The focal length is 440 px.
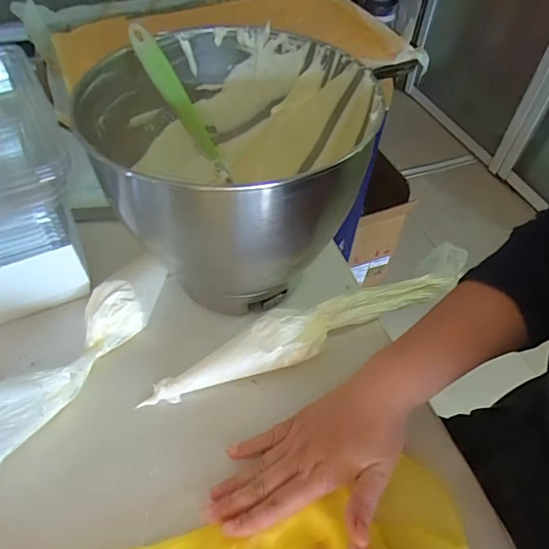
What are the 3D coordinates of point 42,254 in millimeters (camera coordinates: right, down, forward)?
(-215, -19, 412)

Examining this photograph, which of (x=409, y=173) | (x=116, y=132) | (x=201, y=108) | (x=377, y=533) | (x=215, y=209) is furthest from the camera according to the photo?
(x=409, y=173)

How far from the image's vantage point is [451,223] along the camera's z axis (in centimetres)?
191.1

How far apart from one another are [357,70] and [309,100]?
70 millimetres

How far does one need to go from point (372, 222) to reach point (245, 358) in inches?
38.11

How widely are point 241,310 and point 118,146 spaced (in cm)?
20.4

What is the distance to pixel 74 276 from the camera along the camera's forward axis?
448 mm

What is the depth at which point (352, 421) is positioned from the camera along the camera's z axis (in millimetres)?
342

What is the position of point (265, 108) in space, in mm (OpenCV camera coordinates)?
(-10, -186, 498)

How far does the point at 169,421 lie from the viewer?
1.353 feet

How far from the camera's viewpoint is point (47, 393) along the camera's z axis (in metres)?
0.38

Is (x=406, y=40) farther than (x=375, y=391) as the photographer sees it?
Yes

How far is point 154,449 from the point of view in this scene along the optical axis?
40.2 centimetres

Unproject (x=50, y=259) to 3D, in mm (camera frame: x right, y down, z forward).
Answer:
(-212, -14, 420)

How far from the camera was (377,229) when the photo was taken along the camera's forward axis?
1.34 meters

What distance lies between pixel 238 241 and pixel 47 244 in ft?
0.64

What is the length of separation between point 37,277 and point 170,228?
7.15 inches

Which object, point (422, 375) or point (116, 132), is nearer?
point (422, 375)

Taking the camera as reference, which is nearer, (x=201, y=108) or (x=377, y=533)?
(x=377, y=533)

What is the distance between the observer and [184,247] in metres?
0.35

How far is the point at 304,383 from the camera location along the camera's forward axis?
1.434 ft

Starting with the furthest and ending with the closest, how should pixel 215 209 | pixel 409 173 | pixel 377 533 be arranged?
pixel 409 173 > pixel 377 533 > pixel 215 209

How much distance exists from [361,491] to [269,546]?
8.6 cm
